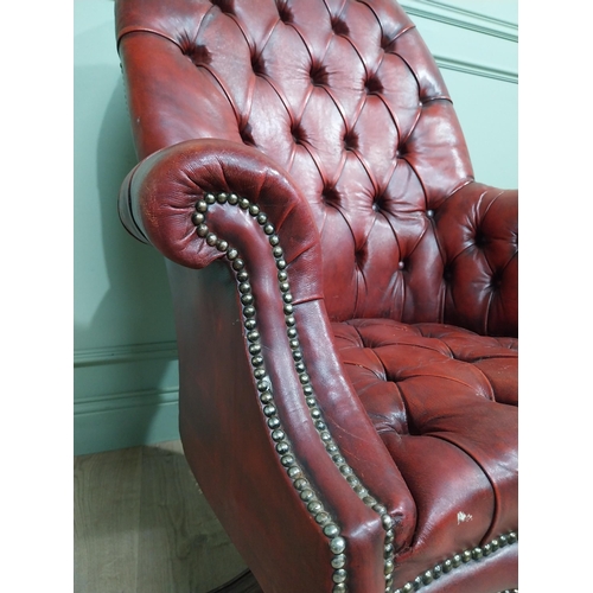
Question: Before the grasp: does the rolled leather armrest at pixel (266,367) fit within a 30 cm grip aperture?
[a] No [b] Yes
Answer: [b] Yes

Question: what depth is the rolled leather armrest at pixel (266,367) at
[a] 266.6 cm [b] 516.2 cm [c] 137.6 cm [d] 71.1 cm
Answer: [d] 71.1 cm

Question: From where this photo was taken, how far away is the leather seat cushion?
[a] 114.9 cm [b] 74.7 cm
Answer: [b] 74.7 cm

